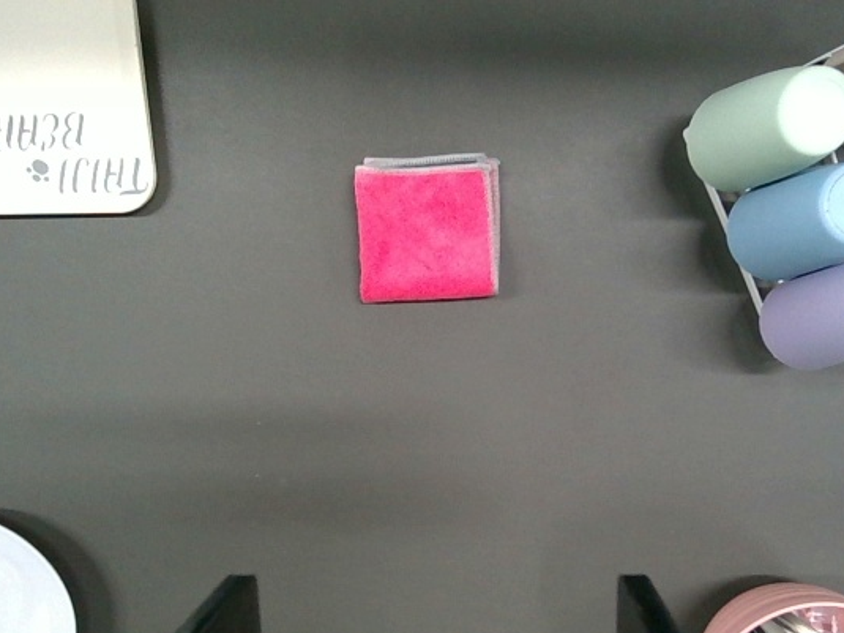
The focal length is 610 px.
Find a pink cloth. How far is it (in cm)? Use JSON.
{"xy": [428, 212], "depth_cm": 51.4}
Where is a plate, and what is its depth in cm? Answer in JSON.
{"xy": [14, 619], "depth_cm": 60.9}
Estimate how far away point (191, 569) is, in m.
0.609
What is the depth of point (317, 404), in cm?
57.0
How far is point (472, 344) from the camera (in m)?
0.556
